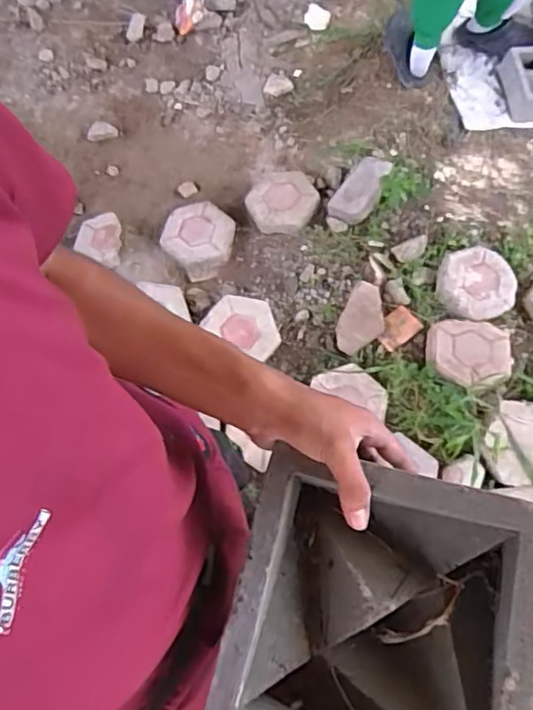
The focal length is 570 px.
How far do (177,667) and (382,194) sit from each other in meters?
1.40

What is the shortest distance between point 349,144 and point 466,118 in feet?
1.28

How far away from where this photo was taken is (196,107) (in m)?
1.83

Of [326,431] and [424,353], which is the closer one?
[326,431]

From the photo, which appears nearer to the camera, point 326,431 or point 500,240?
point 326,431

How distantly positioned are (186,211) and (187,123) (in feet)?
1.23

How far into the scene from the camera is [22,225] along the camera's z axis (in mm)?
293

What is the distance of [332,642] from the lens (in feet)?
1.39

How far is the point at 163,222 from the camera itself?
65.74 inches

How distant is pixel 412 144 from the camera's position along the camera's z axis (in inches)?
67.71

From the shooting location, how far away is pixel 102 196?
5.813 ft

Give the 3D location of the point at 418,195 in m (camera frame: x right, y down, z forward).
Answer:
(0.433, -0.457, 1.619)

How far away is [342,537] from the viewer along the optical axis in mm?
448

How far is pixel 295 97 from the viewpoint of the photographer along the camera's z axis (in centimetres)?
182.0

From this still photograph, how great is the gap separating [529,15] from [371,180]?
0.77 meters

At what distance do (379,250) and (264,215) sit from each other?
345mm

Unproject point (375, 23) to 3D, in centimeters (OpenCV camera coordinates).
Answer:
(36.3, -110.0, 184.4)

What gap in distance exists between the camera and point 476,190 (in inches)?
65.46

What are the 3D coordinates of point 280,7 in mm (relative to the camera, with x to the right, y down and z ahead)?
(48, -1190, 1894)

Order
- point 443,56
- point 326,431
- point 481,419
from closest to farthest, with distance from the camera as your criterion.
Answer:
point 326,431 < point 481,419 < point 443,56

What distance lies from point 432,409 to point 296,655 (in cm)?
110.1

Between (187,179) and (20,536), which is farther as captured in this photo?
(187,179)

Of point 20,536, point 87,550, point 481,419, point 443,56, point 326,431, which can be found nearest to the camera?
point 20,536
